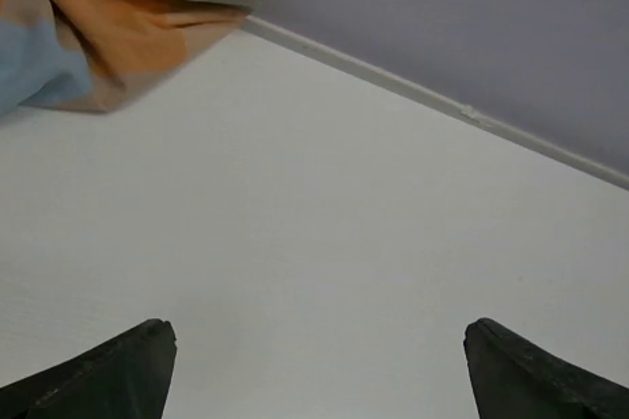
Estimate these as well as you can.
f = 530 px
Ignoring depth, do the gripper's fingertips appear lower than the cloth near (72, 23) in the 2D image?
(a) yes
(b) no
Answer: a
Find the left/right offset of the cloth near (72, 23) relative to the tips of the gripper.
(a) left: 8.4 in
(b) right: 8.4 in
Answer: a
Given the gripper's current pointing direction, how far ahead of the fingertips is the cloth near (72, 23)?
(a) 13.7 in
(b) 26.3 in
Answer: a
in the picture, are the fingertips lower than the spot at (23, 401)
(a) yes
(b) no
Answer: b
